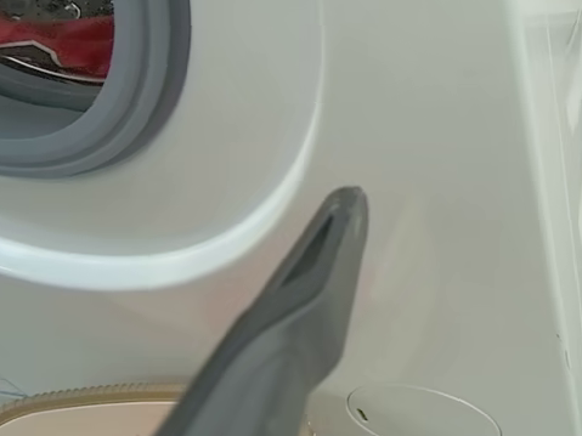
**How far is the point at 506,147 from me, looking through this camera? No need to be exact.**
Roughly 0.23 meters.

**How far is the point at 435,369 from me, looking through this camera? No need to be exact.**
Roughly 0.36 meters.

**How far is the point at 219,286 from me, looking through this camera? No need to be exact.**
Roughly 0.37 meters.

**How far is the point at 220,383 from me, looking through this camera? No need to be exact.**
Roughly 0.08 meters.

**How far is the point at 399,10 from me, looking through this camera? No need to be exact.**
Roughly 0.20 meters.

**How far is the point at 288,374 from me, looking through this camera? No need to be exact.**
Roughly 0.08 meters.

